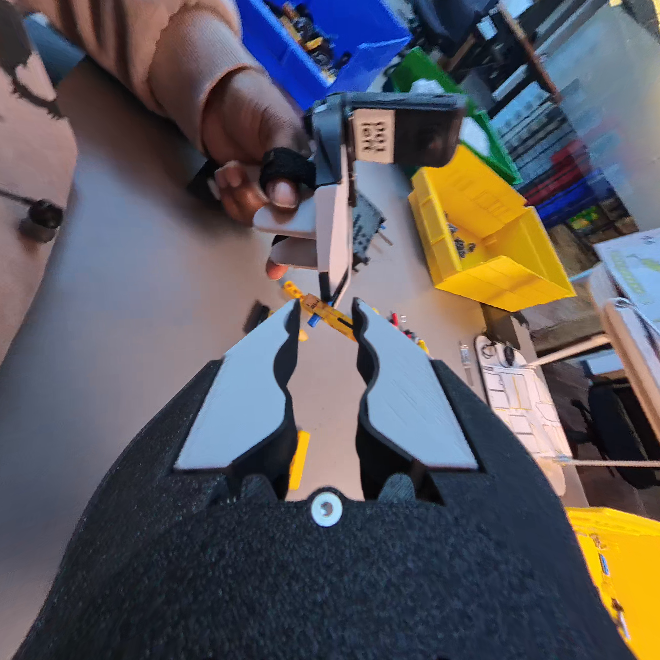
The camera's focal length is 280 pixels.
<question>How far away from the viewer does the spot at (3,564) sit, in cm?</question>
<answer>The depth is 12.0 cm.</answer>
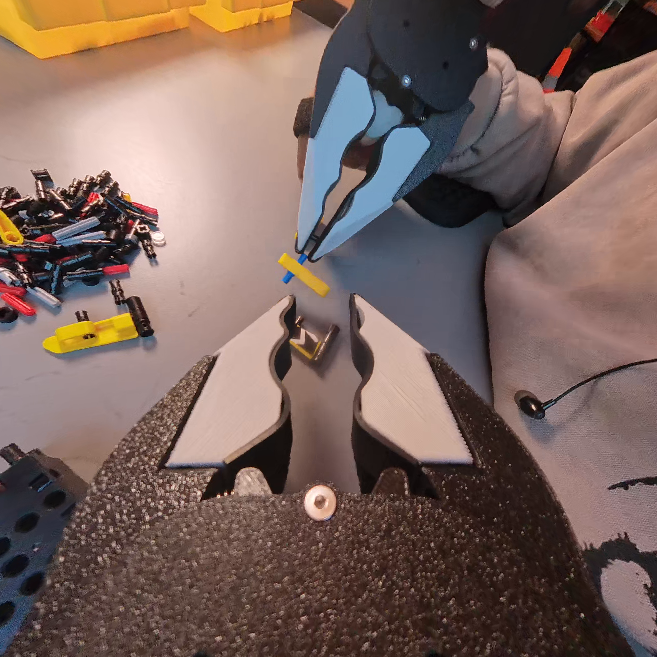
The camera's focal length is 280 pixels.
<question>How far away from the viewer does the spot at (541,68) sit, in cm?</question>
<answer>The depth is 84.0 cm.</answer>
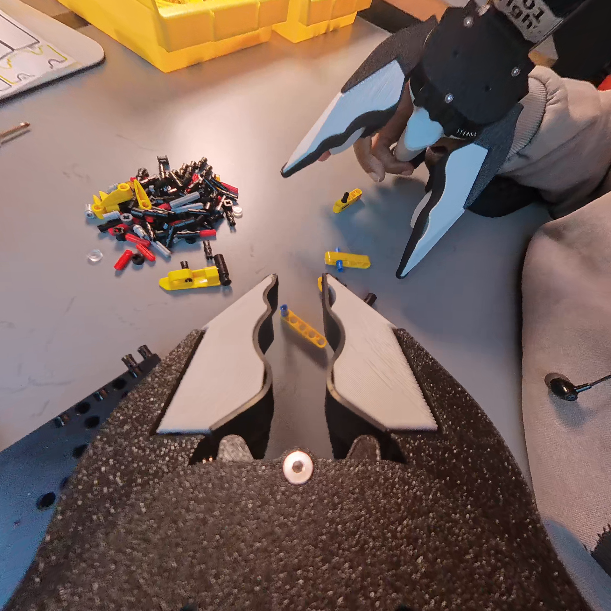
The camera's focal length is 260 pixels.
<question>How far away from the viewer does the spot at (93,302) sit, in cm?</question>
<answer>The depth is 16.2 cm.</answer>
